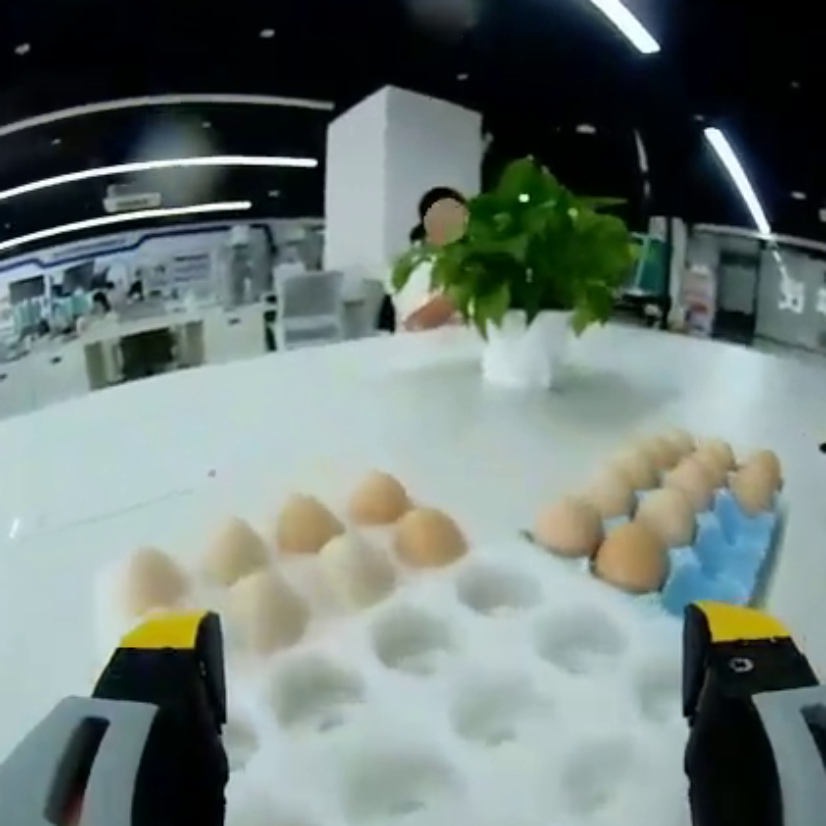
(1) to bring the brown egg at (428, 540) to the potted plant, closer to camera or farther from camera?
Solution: Farther
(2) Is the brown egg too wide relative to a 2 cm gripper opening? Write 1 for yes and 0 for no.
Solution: 1
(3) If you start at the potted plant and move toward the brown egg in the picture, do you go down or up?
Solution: Down
